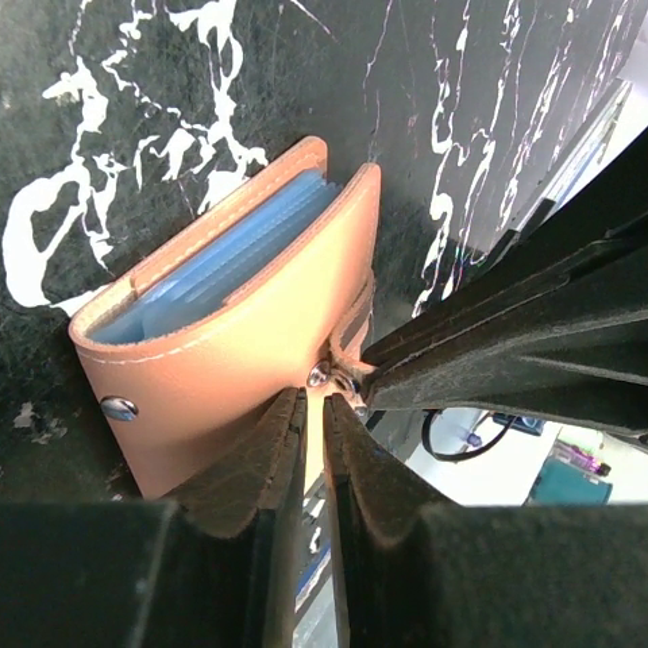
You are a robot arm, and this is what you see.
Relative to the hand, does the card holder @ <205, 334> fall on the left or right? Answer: left
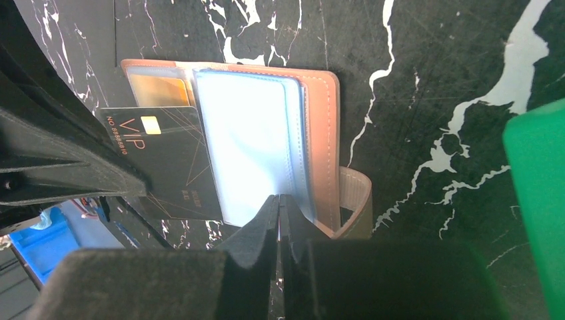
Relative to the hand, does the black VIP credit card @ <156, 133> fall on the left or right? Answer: left
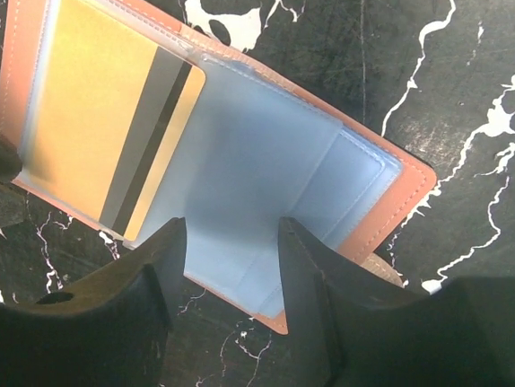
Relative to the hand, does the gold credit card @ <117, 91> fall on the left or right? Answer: left
